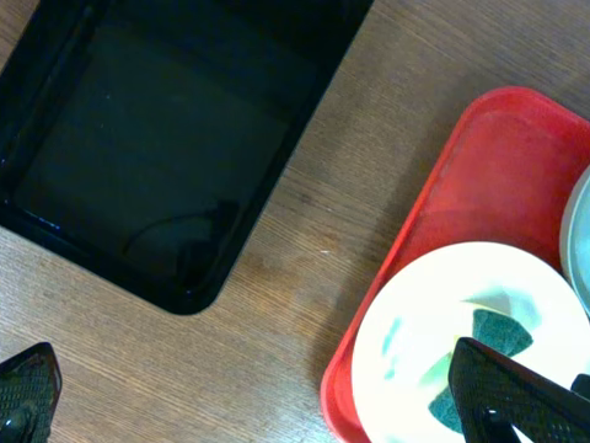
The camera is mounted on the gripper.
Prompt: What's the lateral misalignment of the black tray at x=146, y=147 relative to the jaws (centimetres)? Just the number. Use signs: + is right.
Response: -8.1

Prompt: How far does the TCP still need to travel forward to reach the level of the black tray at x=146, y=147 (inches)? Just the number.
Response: 8.6

